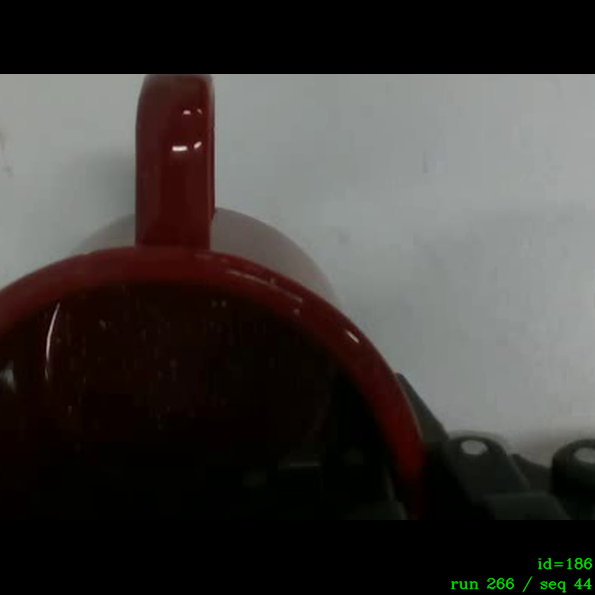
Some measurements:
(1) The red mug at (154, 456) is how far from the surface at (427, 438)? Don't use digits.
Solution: Nine centimetres.
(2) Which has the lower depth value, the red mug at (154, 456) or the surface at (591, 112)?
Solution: The red mug at (154, 456).
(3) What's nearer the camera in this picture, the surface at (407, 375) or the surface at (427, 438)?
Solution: The surface at (427, 438).
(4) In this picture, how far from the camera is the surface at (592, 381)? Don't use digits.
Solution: Twenty-six centimetres.
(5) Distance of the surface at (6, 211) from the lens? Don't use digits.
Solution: Twenty-eight centimetres.
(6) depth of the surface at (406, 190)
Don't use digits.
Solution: Twenty-seven centimetres.
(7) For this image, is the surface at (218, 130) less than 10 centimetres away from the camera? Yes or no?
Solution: No.
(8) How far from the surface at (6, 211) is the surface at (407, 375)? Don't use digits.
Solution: Thirteen centimetres.
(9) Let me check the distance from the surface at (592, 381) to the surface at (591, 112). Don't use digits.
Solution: Eight centimetres.
